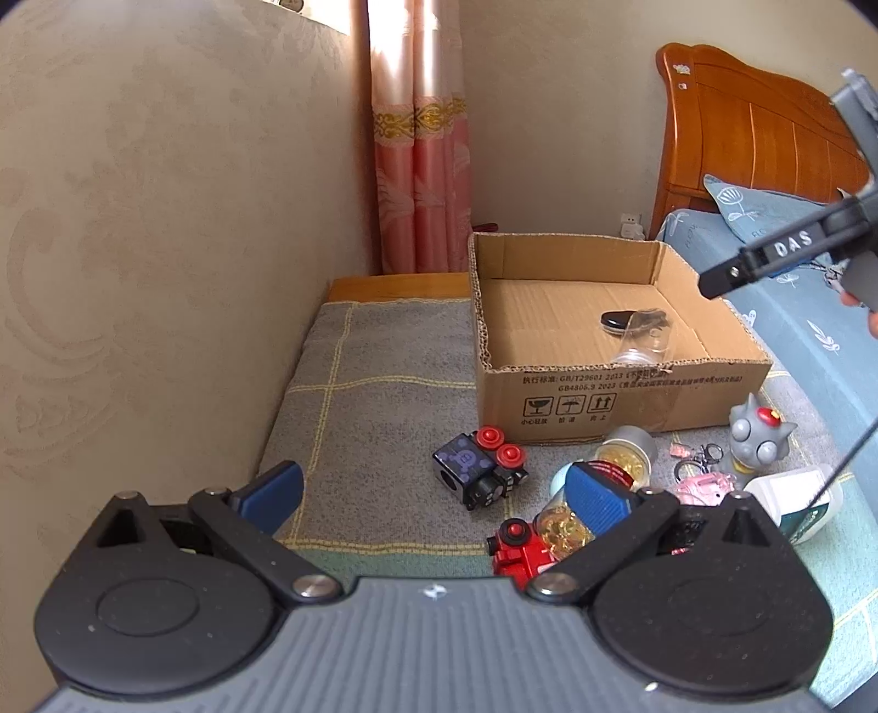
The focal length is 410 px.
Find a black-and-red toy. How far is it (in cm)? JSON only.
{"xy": [477, 466], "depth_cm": 26.2}
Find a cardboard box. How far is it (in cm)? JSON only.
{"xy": [547, 379], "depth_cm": 25.9}
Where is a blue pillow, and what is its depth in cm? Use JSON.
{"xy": [754, 214], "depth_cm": 91.8}
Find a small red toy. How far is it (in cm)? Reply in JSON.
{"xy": [519, 555], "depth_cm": 21.2}
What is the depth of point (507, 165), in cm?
125.7
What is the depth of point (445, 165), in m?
0.739
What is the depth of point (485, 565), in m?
0.233
